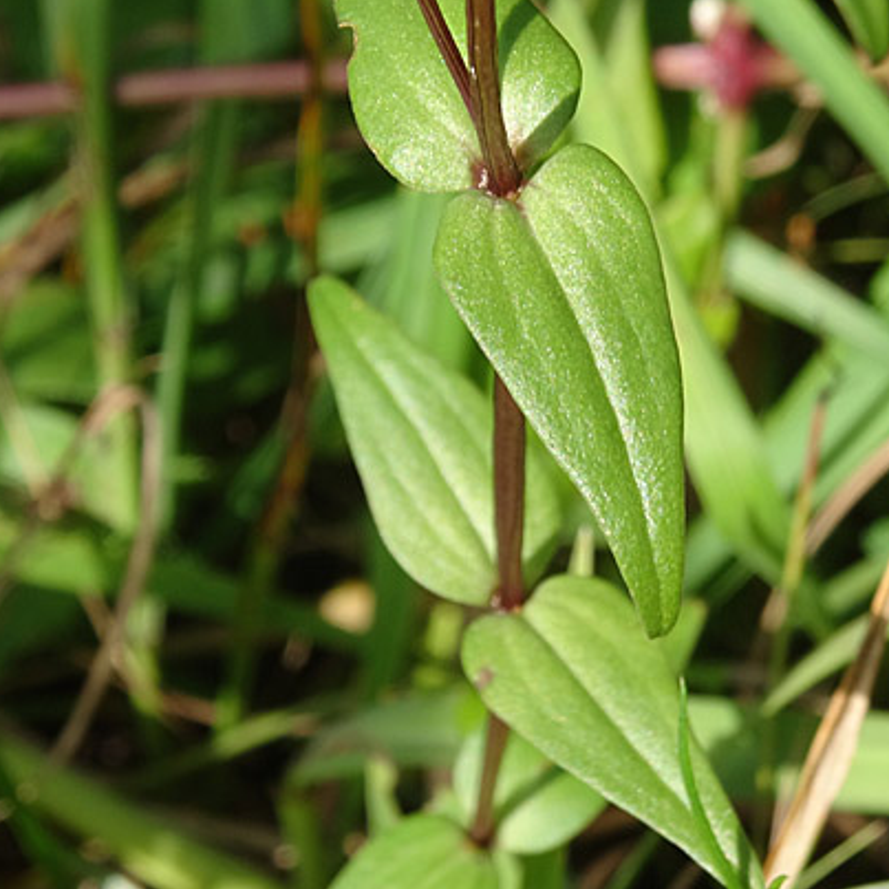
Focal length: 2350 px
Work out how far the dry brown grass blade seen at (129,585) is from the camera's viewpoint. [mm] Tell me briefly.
Maybe 192 millimeters.
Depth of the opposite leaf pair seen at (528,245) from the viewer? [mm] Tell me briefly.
133 millimeters, roughly.
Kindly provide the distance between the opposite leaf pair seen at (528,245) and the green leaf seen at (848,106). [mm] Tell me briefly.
It's about 64 millimeters.
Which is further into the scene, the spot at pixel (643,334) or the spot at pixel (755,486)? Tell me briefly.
The spot at pixel (755,486) is further.
